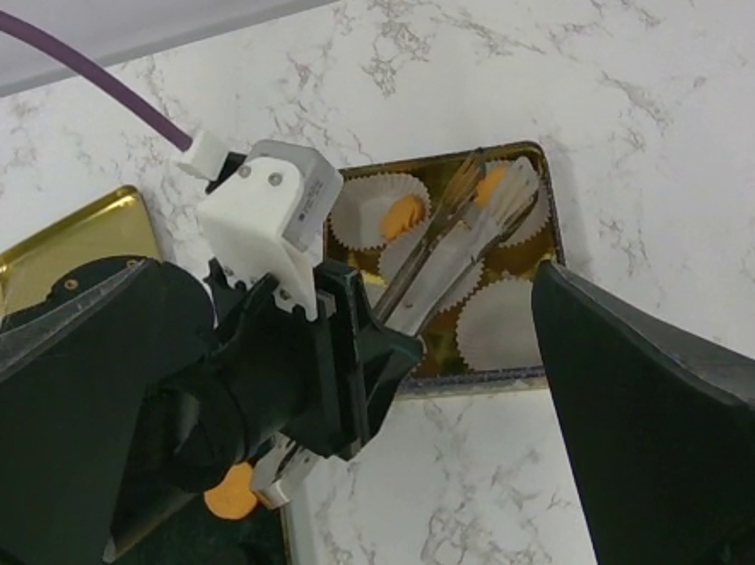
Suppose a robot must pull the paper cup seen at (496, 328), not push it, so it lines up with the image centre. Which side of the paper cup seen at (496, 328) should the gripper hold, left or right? left
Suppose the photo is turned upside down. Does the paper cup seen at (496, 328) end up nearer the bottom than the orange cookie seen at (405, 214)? no
